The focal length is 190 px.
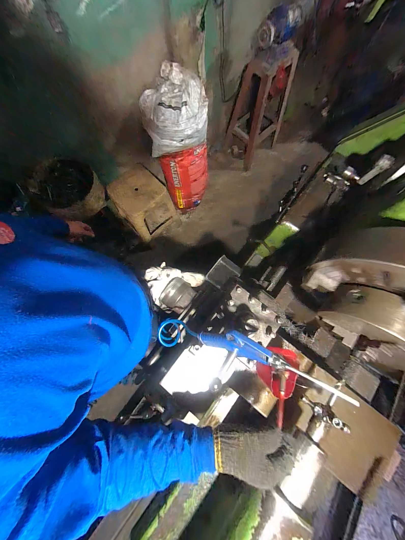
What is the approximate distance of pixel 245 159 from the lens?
73.51 inches

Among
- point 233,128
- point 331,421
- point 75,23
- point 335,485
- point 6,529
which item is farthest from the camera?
point 233,128

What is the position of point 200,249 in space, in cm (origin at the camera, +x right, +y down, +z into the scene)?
(-1.7, -18.3, 167.1)

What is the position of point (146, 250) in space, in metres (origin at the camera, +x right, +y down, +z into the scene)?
(-0.471, -0.167, 1.582)

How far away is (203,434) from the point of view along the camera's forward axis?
35.9 centimetres

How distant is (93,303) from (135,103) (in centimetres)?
118.0

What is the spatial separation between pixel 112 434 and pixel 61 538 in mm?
135

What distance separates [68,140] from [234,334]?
1067 mm

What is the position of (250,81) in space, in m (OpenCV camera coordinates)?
(0.361, -1.411, 1.399)

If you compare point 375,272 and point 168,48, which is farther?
point 168,48

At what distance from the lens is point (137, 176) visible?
1209 millimetres

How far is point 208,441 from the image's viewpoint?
1.134 feet

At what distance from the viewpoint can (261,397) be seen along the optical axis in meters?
0.54

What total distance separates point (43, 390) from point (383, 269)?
23.08 inches

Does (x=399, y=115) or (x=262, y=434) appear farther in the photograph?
(x=399, y=115)

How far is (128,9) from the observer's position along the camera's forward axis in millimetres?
782

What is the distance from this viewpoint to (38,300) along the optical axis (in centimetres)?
24.2

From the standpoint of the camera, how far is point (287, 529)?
0.34 meters

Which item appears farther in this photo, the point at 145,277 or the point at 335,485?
the point at 335,485

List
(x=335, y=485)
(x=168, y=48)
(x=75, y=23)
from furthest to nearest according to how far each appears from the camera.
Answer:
(x=335, y=485)
(x=168, y=48)
(x=75, y=23)

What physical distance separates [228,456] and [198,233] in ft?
4.90

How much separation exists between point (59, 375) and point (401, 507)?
74.98 inches

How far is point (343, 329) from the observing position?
0.48 meters
